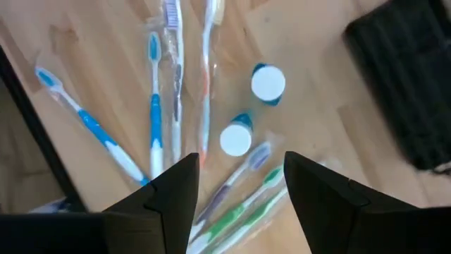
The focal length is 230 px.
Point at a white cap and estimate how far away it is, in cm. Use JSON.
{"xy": [235, 140], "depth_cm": 16.4}
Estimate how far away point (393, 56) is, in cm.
21.3
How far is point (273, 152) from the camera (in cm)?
24.9
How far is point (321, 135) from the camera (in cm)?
24.0
